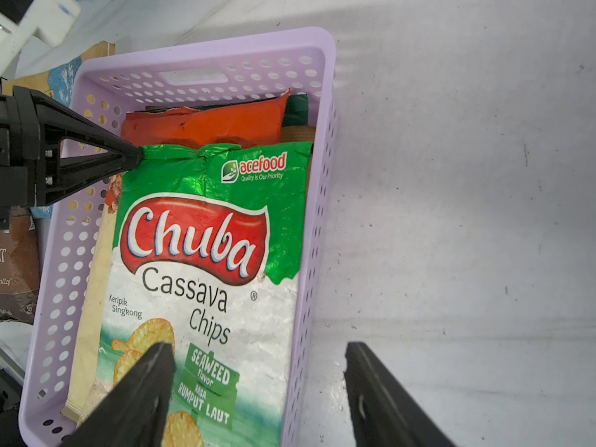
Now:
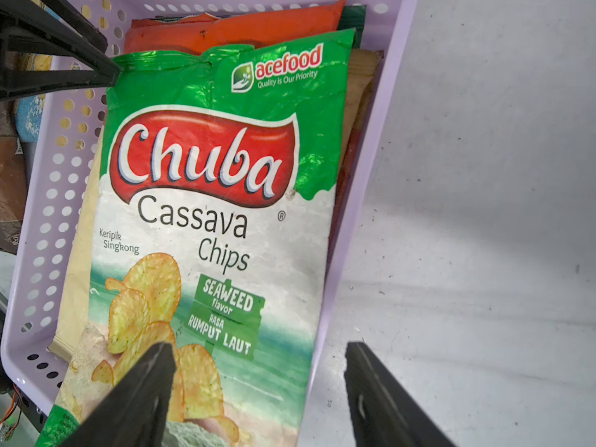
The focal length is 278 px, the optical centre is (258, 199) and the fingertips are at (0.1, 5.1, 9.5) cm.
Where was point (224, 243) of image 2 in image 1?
[211, 315]
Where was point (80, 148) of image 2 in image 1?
[86, 224]
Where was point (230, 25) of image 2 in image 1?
[204, 118]
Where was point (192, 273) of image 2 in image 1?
[184, 341]
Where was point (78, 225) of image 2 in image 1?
[86, 293]
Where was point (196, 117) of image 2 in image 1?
[192, 203]
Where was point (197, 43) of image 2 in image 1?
[178, 133]
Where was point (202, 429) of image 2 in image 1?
out of view
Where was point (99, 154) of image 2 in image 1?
[109, 230]
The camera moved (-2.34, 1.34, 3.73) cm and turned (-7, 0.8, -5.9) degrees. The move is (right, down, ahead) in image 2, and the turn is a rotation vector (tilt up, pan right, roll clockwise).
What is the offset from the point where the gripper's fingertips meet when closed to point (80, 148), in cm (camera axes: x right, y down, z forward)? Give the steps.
In image 1: (86, 224)
Lens distortion: small, but non-square pixels can throw off triangulation
Depth by eye ≈ 25.2 cm
Right of the camera ≈ -16.2 cm
Down from the camera ≈ -4.3 cm
From the fingertips = (right, down, depth) - fingertips = (-16.2, -4.3, 25.2) - (0.1, 5.1, 9.5) = (-16.3, -9.4, 15.7) cm
Between the fingers? no
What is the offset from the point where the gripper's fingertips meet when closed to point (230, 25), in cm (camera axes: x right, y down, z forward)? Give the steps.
In image 1: (204, 118)
Lens distortion: small, but non-square pixels can throw off triangulation
Depth by eye ≈ 19.0 cm
Right of the camera ≈ -1.9 cm
Down from the camera ≈ -11.1 cm
From the fingertips = (right, down, depth) - fingertips = (-1.9, -11.1, 19.0) - (0.1, 5.1, 9.5) = (-2.0, -16.2, 9.5) cm
Between the fingers? no
